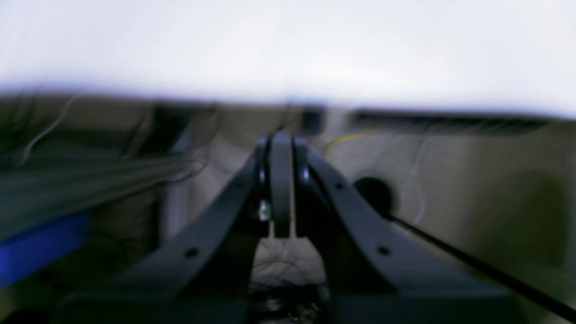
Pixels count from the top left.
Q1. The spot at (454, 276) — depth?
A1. It's about 50 millimetres away.

